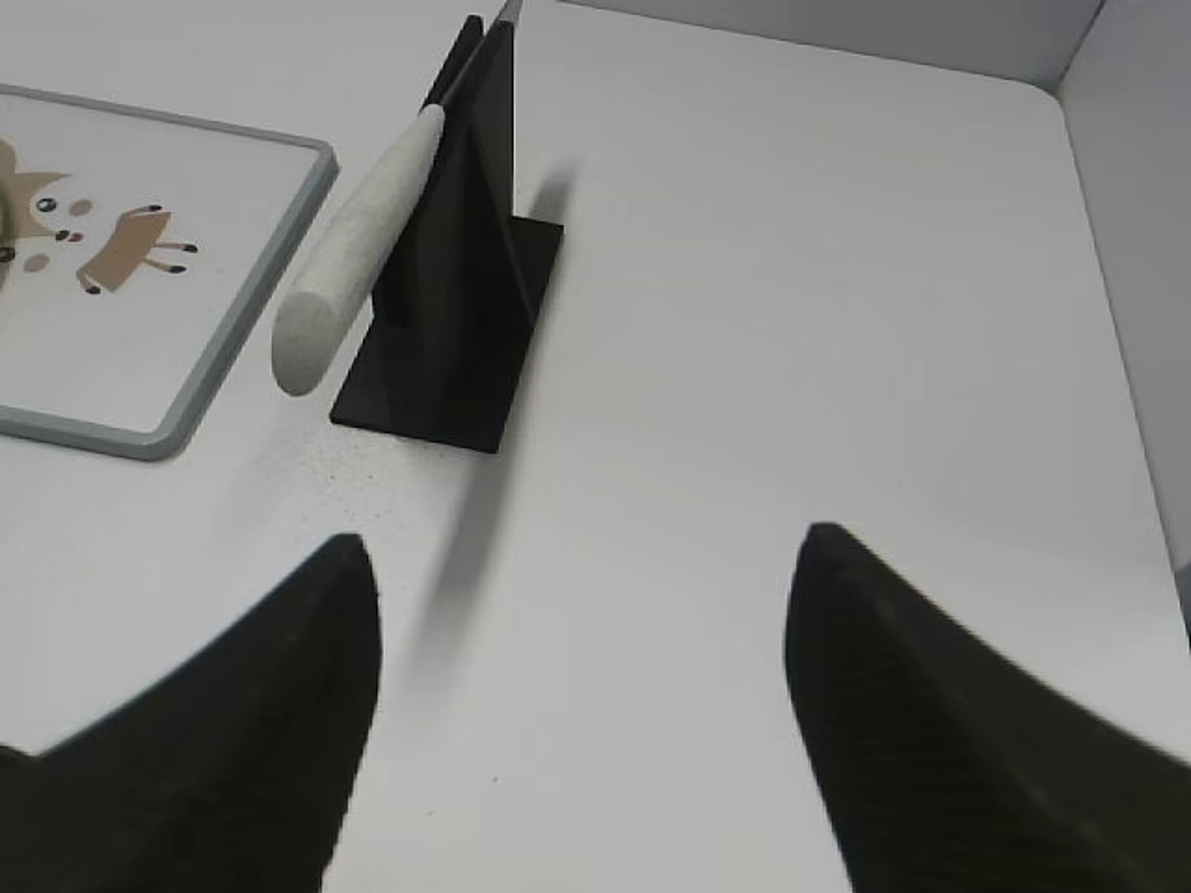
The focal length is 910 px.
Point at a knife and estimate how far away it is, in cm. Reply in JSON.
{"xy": [354, 231], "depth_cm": 28.1}
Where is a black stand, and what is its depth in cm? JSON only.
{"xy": [456, 281], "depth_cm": 39.5}
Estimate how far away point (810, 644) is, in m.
0.112
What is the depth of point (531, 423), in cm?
42.6
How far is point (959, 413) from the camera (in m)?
0.452
